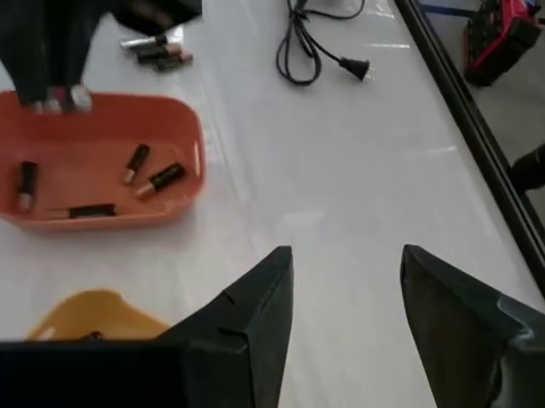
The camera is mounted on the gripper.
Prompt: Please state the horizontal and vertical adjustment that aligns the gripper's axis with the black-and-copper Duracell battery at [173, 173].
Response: left by 0.141 m, then down by 0.035 m

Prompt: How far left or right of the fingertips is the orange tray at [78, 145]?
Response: left by 0.221 m

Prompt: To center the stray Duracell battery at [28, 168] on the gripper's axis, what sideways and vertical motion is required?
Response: left by 0.243 m, then down by 0.021 m

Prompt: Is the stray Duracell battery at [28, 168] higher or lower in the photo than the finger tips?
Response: higher

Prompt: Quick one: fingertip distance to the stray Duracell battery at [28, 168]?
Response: roughly 0.309 m

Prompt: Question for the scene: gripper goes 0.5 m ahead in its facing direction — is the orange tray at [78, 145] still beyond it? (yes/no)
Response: no

